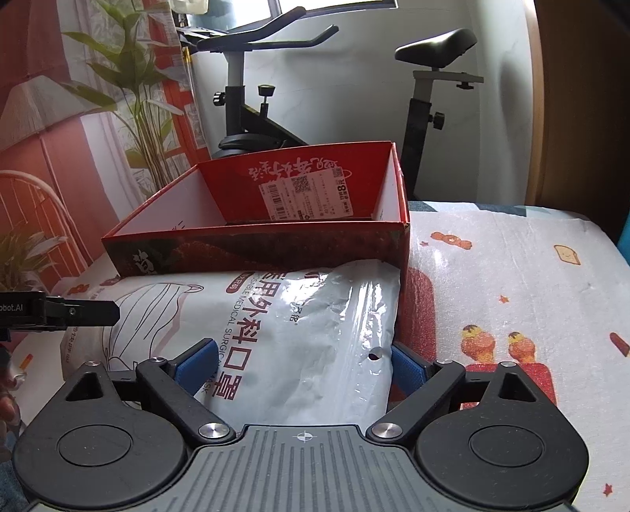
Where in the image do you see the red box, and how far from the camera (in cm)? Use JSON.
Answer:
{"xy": [276, 244], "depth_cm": 20.9}

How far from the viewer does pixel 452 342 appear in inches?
9.56

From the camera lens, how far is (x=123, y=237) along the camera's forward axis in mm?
250

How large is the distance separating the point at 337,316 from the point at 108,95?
0.70 m

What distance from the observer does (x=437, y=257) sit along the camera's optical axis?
0.34m

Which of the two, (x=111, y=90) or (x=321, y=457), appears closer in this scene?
(x=321, y=457)

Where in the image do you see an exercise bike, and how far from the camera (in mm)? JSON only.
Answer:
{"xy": [235, 112], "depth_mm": 845}

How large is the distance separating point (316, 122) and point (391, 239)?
1.05 metres

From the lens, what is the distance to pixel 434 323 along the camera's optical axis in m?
0.27

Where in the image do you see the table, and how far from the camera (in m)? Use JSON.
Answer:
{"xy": [512, 276], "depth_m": 0.287}

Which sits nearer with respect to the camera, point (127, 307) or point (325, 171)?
point (127, 307)

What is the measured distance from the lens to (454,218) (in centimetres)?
40.5

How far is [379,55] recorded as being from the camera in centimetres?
81.1

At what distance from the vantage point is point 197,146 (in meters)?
0.78

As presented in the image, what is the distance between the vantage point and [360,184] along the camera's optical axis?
15.19 inches

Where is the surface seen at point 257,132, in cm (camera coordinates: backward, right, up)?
(-88.0, -14.9, 46.8)

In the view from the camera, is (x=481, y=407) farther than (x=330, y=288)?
No

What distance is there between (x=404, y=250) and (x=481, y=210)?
0.33 meters

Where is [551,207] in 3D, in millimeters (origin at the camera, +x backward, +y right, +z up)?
(-425, 504, 137)

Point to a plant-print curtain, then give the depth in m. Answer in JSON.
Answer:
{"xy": [79, 138], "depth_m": 0.429}

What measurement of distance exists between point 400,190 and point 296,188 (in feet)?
0.69
